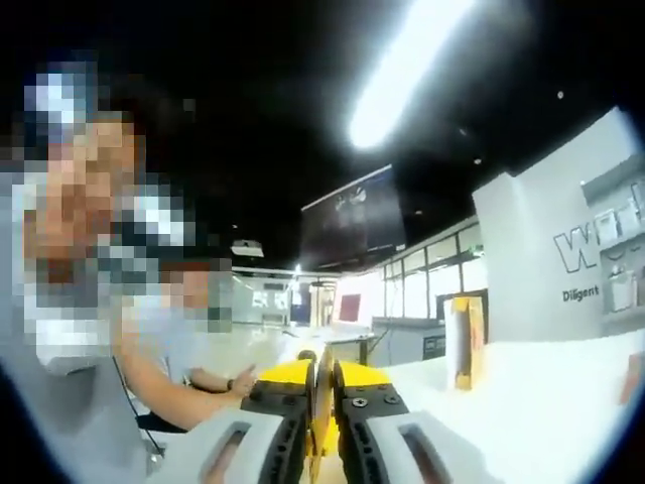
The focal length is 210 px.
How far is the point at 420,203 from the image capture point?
2.978 metres

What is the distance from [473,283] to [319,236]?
3.159 meters

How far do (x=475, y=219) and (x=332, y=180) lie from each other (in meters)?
2.500

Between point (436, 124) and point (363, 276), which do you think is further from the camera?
point (436, 124)

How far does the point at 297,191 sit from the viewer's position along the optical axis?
110.98 inches

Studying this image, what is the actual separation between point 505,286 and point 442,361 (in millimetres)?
2354

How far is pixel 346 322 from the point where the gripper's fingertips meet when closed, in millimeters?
810

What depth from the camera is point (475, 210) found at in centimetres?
288.5

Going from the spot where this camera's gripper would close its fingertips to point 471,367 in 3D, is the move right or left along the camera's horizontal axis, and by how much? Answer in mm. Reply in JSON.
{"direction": "right", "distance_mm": 353}

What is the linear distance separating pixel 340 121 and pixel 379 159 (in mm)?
712

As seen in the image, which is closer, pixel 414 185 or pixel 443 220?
pixel 414 185

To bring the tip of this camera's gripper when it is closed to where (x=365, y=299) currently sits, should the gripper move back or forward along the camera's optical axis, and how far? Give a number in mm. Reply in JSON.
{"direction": "forward", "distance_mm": 704}

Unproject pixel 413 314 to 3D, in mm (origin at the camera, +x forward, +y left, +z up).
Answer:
(4268, -1920, -1153)

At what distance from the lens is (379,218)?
78.6 cm

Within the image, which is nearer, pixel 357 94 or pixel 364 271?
pixel 364 271

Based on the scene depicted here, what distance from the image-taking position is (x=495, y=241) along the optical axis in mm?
2227

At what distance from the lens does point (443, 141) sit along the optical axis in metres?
1.900

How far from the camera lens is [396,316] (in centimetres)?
464.3

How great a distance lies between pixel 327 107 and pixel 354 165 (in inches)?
34.36

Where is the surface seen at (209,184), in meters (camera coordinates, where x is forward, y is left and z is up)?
(2.493, 1.624, 1.078)

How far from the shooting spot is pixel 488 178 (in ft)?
7.359

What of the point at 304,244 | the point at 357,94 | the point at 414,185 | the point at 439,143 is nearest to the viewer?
the point at 304,244

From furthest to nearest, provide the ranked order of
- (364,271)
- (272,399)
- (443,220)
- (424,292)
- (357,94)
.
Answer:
(424,292) > (443,220) > (357,94) > (364,271) > (272,399)

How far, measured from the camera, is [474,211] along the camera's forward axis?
2.885m

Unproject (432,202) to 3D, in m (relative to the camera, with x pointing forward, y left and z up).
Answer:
(2.929, -1.672, 0.926)

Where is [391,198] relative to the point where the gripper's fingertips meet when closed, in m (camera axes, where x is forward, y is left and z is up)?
(0.625, -0.238, 0.295)

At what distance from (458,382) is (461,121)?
2459 mm
